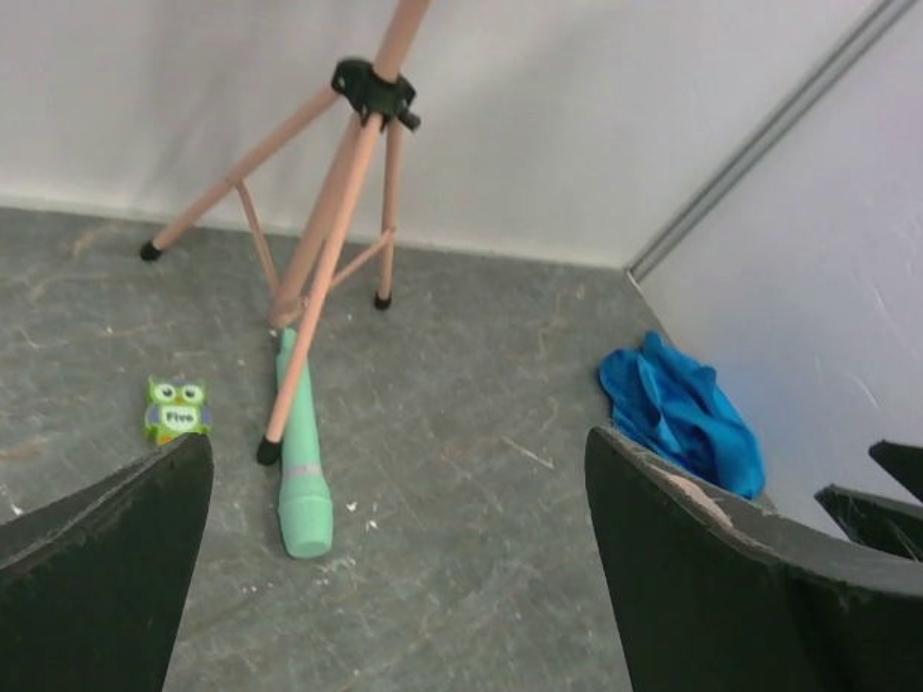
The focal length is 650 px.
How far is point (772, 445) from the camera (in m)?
0.900
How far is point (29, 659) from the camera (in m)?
0.076
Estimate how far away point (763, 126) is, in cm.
90.2
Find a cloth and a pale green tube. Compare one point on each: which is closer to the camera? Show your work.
Cloth: at (677, 416), depth ≈ 80.1 cm
Pale green tube: at (306, 494), depth ≈ 53.6 cm
Comparison: 53.6 < 80.1
Answer: pale green tube
